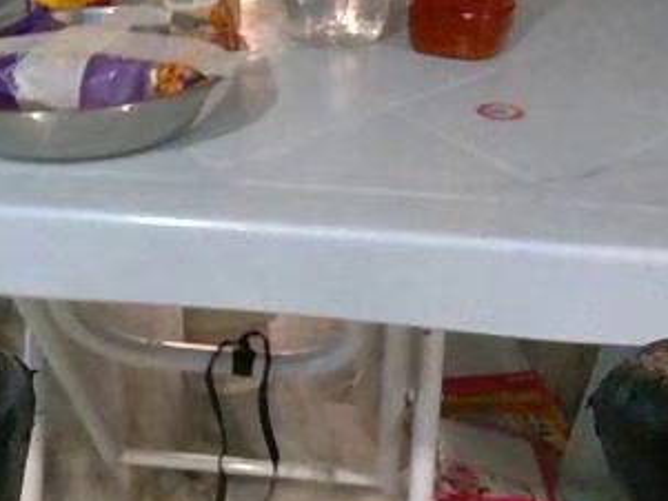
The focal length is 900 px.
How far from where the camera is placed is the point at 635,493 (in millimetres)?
97

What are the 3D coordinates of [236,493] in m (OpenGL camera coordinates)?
(-0.128, -0.315, -1.146)

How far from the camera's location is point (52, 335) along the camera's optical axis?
811 millimetres

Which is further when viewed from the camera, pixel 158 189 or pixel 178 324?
pixel 178 324

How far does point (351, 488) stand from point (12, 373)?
1.109m

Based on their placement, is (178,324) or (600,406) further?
(178,324)

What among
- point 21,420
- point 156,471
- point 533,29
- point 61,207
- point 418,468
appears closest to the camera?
point 21,420

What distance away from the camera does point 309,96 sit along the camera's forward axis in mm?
462

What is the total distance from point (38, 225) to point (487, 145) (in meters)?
0.194

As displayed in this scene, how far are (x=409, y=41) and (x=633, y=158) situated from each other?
0.192 metres

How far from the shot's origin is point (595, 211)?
0.348m

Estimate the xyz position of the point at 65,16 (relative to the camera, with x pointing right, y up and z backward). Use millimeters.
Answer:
(-138, 119, -460)

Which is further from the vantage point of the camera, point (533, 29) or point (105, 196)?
point (533, 29)

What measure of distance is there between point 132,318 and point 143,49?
44.8cm

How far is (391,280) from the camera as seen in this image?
0.340m

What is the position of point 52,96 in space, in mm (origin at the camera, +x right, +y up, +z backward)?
(-124, 68, -393)

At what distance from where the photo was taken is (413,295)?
0.342m

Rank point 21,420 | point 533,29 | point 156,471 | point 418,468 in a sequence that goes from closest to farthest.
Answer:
point 21,420 < point 533,29 < point 418,468 < point 156,471

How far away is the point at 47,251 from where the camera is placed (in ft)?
1.151

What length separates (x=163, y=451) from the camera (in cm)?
117.7

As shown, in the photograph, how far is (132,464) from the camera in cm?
109.7

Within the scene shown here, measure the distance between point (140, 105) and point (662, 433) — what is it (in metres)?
0.319

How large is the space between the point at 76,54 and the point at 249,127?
0.085 meters
